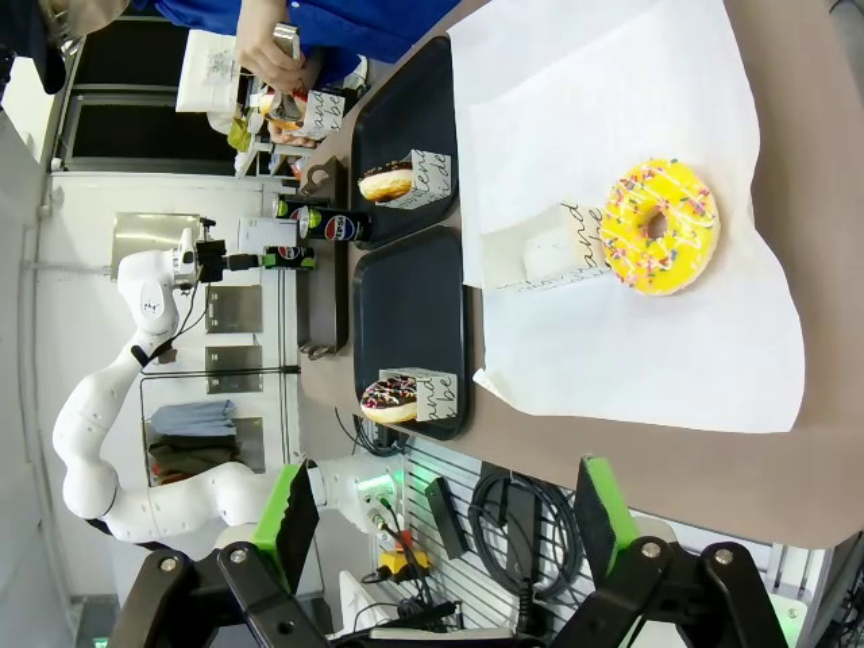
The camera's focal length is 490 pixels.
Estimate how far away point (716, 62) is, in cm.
26.3
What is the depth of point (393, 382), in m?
0.598
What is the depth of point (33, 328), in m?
2.866
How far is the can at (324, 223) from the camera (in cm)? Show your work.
Actual size: about 12.0 cm
Endpoints: (295, 221), (369, 227)
Size in pixels = sqrt((369 - 295)^2 + (227 - 221)^2) = 74 px
Distance from the camera = focal length * actual size / size in pixels = 490 * 12.0 / 74 = 79.5 cm
